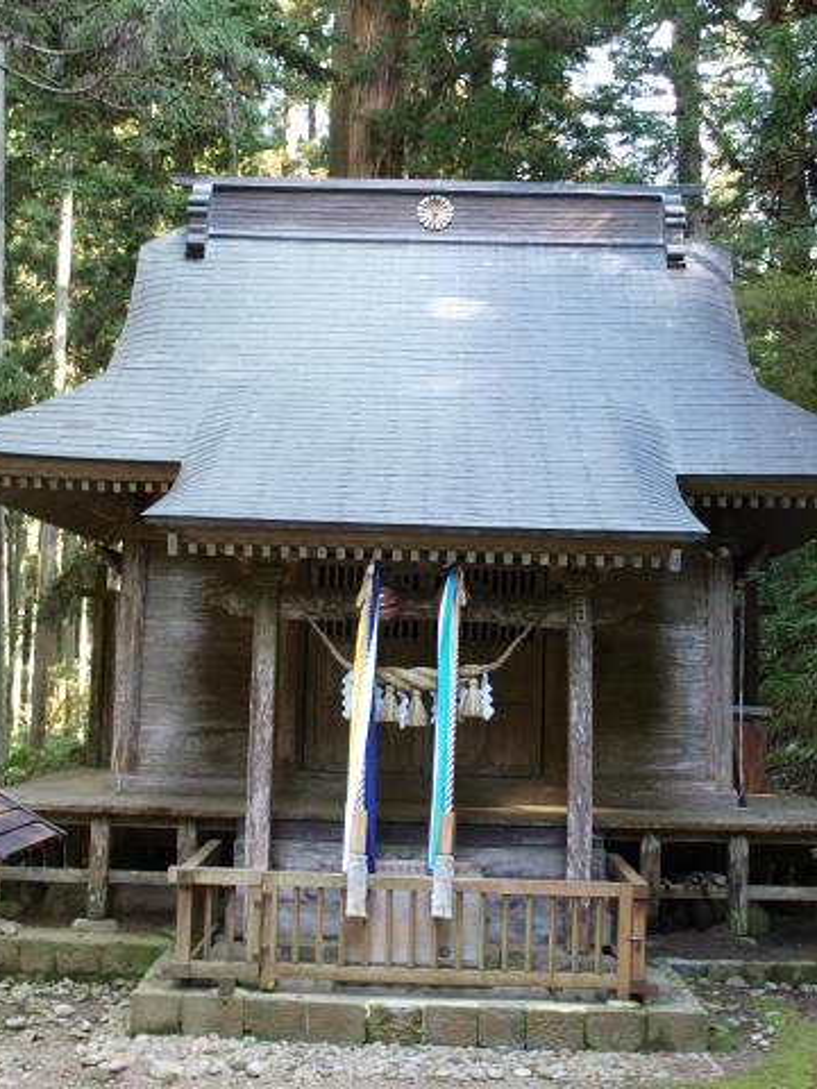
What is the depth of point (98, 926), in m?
9.26
